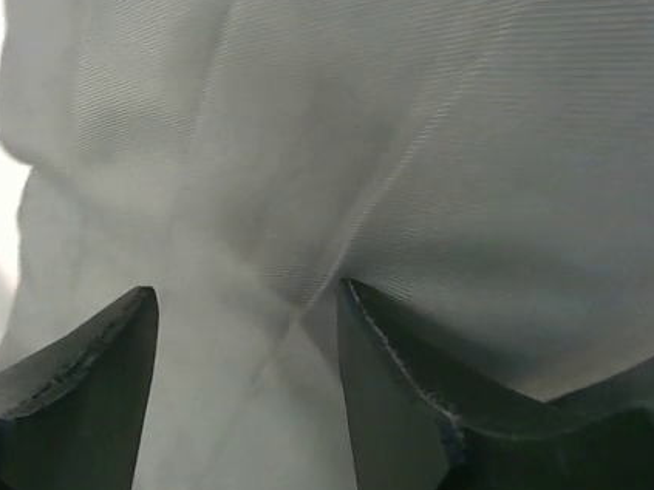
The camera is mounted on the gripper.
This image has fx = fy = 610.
- Which has the larger depth value, the finely woven grey cloth @ <466, 76> or the spot at pixel <557, 489>?
- the finely woven grey cloth @ <466, 76>
- What depth does the camera see the spot at pixel <616, 37> at?
- 11.1 cm
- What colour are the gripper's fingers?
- They are a dark, greenish grey.
- Less than 10 cm between the lens and the spot at pixel <447, 427>? Reply YES or NO.
- YES
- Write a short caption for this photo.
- Gripper fingers over creased fabric
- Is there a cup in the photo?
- No, there's no cup.
